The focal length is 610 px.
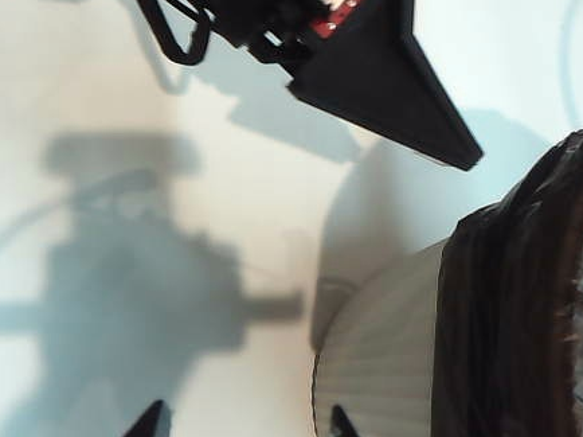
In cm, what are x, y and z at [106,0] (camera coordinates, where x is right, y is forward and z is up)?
(-12.9, 42.3, 15.2)

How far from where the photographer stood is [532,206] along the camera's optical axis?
20.6 centimetres

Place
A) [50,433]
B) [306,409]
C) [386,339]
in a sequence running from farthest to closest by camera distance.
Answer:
[306,409] > [50,433] > [386,339]

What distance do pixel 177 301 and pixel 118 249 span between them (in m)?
0.049

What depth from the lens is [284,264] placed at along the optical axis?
0.420 m

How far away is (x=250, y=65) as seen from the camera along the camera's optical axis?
0.449 metres

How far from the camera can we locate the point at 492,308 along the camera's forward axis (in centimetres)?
20.1

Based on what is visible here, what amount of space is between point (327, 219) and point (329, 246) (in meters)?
0.020

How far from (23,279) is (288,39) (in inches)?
9.41

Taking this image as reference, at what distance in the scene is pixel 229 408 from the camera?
1.269 feet

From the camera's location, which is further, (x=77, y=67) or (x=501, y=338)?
(x=77, y=67)

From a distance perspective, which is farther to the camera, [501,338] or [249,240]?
[249,240]

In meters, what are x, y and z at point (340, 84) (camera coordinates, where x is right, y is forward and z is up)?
(0.017, 0.213, 0.048)

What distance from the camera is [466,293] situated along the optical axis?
0.217m

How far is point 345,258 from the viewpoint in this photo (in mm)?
436

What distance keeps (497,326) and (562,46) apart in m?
0.450

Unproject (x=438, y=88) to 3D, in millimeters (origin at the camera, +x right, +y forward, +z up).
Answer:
(56, 228, 49)

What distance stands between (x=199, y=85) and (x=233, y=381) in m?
0.202

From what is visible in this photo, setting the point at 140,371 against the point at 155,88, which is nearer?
the point at 140,371

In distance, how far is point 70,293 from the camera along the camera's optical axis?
1.219 ft

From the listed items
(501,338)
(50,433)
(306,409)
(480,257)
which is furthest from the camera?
(306,409)

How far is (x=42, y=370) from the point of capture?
358 millimetres

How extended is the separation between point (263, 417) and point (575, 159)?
26.5 cm
